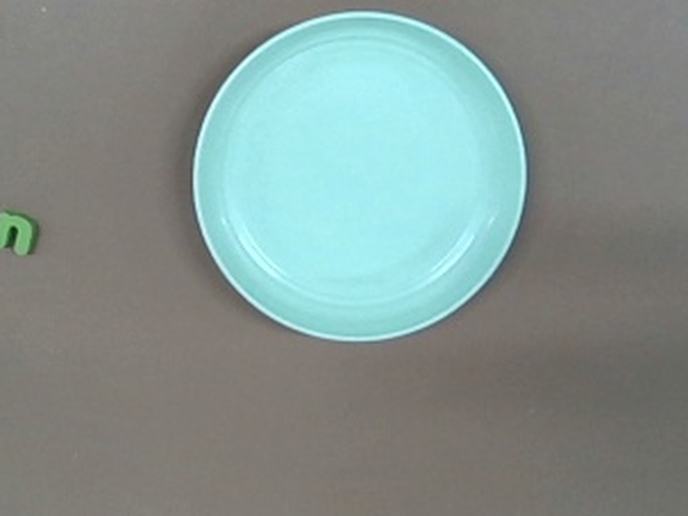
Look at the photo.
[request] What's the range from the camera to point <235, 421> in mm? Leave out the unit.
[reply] 585
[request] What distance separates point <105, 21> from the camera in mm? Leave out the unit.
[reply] 517
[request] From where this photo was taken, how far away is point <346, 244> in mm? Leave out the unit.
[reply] 554
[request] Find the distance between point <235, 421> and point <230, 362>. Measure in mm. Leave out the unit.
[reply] 42
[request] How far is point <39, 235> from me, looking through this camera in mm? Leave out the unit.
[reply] 548
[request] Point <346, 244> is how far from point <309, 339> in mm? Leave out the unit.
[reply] 69
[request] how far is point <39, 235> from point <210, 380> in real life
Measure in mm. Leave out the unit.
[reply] 144
